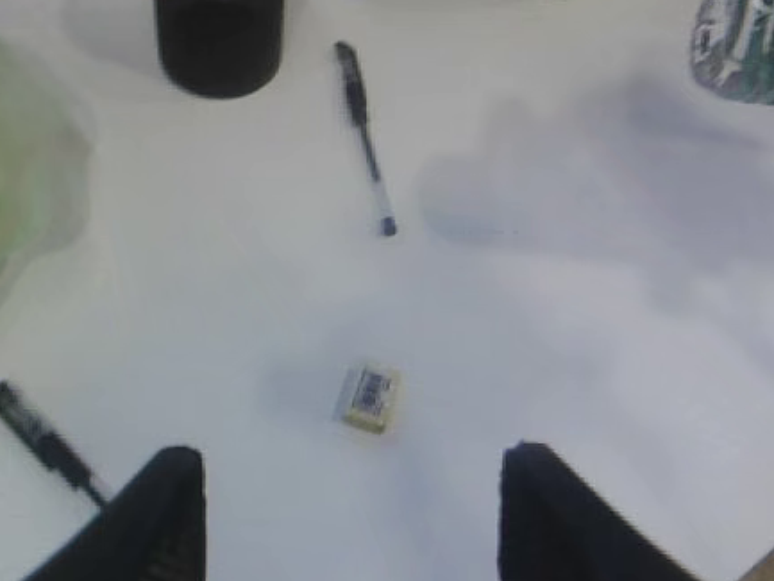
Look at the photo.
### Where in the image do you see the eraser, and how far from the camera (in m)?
369,395, 0.45 m

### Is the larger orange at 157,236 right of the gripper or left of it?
Not in view.

